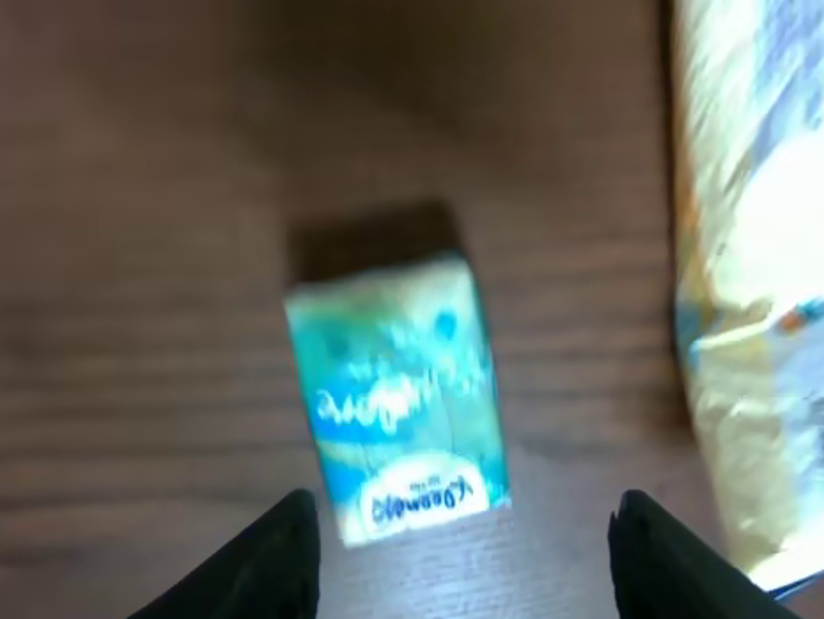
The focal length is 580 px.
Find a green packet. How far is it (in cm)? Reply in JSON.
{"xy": [388, 325], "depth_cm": 14.4}
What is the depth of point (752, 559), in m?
0.151
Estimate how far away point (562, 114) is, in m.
0.178
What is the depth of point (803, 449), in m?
0.151
